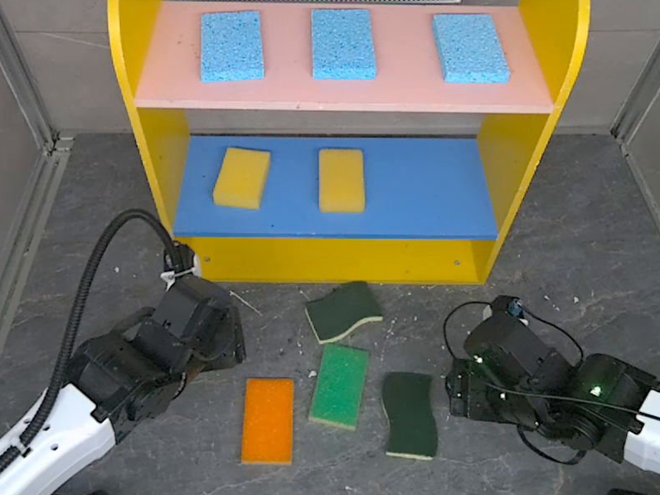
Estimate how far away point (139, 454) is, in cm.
84.0
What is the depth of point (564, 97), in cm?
68.8
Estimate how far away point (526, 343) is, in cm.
60.4
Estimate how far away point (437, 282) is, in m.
1.00
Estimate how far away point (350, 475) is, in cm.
82.0
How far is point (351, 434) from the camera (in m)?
0.86
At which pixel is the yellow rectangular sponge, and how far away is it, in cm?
(342, 176), 94.9 cm
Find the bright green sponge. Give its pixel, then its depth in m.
(337, 396), 0.871 m
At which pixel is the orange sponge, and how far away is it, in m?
(268, 408), 0.862 m
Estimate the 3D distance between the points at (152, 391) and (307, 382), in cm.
41.5
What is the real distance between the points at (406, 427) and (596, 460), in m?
0.26
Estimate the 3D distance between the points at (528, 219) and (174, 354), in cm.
75.2
